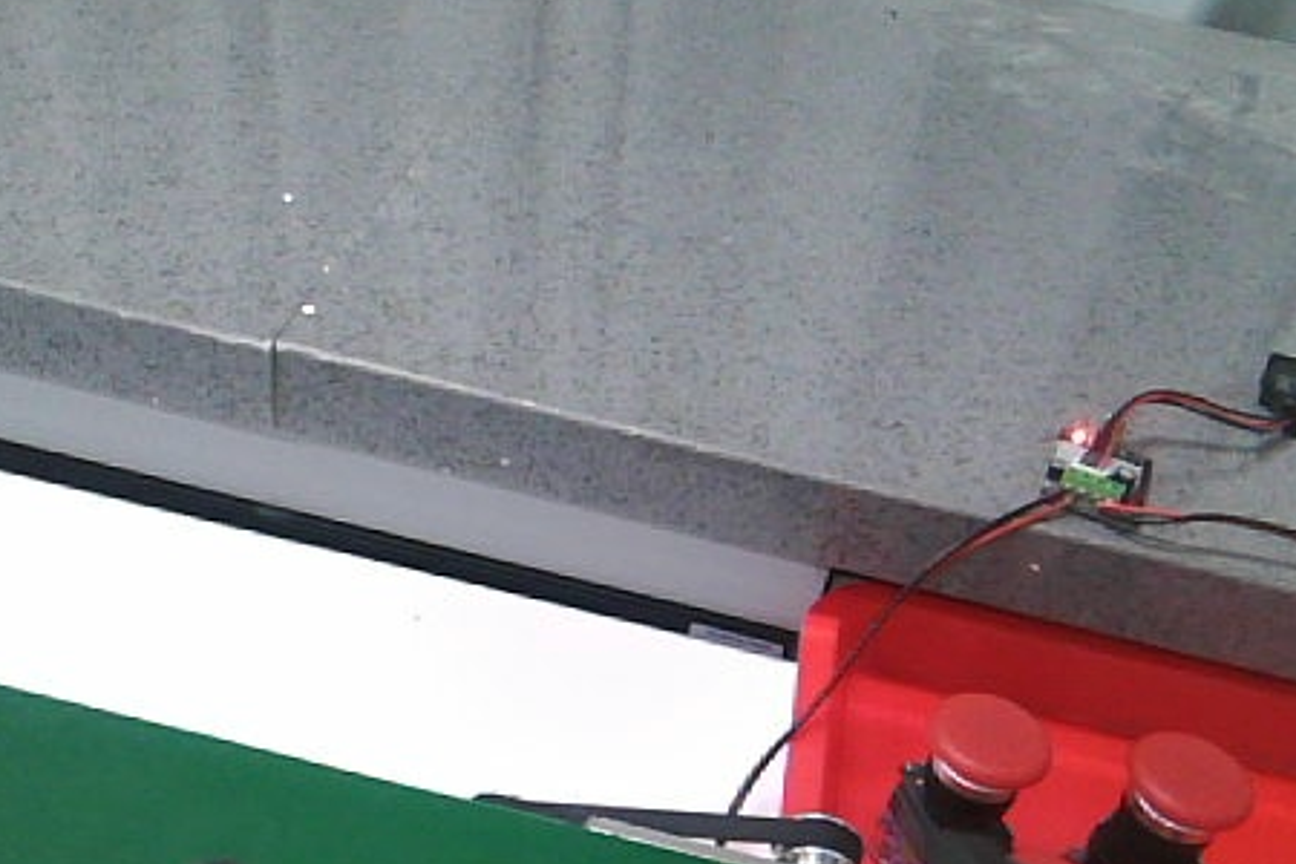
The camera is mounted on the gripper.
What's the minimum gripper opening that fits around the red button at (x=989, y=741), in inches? 1.4 inches
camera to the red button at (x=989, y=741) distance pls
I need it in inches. 17.1 inches
